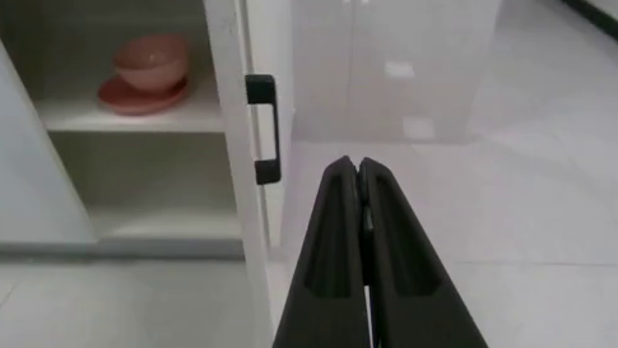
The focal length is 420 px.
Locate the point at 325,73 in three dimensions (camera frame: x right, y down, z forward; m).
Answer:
(0.052, -0.318, 1.333)

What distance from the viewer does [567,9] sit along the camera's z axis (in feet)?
7.161

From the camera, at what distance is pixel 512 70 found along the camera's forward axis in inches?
67.32

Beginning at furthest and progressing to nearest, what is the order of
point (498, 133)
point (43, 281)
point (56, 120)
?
point (498, 133), point (43, 281), point (56, 120)

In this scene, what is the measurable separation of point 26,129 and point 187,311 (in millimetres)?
486

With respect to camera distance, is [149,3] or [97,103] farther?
[149,3]

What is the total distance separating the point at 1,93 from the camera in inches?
28.61

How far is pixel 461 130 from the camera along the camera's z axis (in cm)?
144.5

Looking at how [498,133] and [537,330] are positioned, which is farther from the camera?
[498,133]

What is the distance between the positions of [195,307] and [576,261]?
0.932 m

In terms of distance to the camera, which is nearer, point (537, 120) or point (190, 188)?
point (190, 188)

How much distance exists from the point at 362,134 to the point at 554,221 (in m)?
0.664

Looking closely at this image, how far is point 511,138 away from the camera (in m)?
1.378

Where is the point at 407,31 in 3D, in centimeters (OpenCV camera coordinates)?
(29.0, -42.1, 123.2)

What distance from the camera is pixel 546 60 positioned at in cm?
176.8

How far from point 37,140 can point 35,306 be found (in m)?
0.423

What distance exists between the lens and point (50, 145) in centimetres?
80.1

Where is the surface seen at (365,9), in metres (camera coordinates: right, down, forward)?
(0.160, -0.469, 1.196)

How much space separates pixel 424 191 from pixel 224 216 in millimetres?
580

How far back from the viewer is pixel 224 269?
102.1cm

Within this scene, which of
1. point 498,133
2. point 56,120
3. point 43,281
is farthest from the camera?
point 498,133

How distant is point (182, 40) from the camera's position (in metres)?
0.844

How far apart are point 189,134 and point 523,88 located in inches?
49.70
